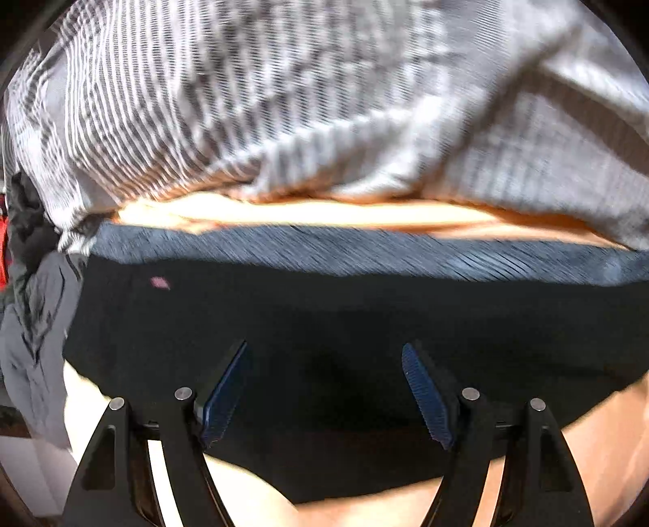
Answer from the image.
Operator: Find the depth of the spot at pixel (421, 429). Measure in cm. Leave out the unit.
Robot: 14.8
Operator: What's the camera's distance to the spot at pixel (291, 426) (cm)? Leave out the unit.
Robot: 15.8
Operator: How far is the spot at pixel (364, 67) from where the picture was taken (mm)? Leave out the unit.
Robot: 123
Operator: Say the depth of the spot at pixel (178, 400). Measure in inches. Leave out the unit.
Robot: 2.9
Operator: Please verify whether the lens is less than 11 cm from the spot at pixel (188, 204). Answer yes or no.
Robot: No.
